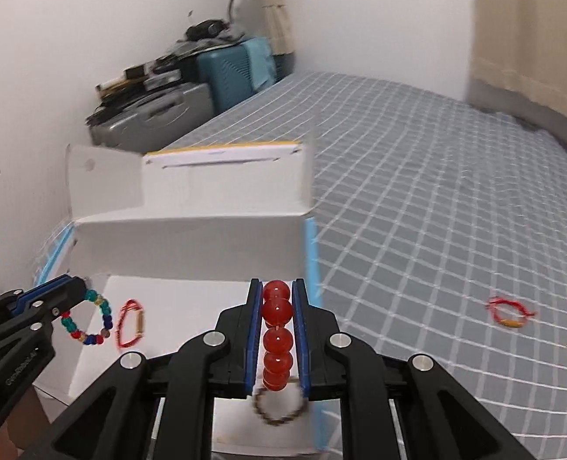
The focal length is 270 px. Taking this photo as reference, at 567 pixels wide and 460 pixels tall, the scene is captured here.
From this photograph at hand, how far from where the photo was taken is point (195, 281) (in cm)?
37.4

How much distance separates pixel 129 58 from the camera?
0.761 metres

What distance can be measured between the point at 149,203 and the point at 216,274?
276 millimetres

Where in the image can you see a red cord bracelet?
(131, 323)

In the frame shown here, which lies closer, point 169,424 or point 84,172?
point 169,424

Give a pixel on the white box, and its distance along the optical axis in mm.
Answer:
[194, 243], 322 mm

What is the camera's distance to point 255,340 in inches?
3.30

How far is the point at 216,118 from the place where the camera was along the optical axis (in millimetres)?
882

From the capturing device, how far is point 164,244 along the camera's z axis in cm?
32.6

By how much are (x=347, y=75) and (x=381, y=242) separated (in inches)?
37.82

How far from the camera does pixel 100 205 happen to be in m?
0.367

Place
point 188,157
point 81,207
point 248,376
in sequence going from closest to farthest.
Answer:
point 248,376
point 81,207
point 188,157

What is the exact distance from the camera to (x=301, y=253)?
327 mm

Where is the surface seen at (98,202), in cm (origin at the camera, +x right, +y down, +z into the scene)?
(-30.3, -4.3, 36.4)

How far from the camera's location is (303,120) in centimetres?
82.2

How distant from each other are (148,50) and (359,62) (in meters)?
0.915

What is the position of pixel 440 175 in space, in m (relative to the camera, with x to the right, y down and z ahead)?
(0.381, -0.129, 0.563)

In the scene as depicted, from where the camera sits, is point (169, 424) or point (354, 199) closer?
point (169, 424)

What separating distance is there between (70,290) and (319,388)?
0.171 m
